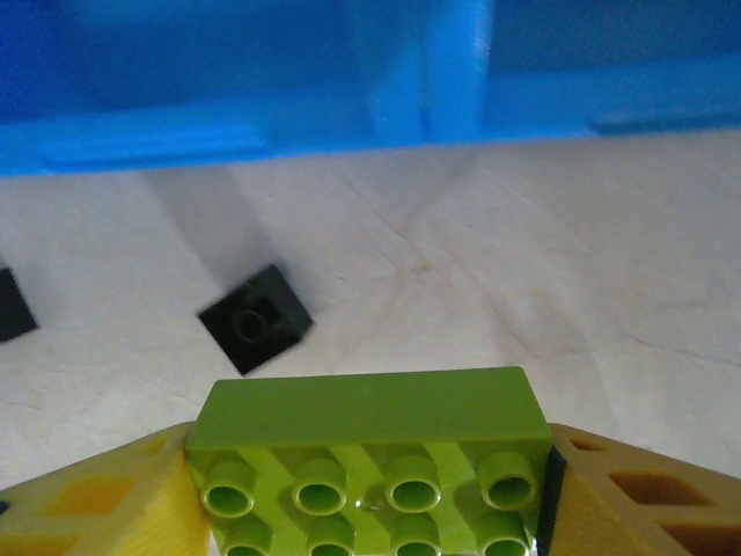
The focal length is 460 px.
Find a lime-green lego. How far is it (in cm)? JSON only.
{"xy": [408, 463], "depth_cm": 7.9}
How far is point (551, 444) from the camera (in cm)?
7.9
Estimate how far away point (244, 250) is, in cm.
19.2
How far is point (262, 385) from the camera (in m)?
0.094
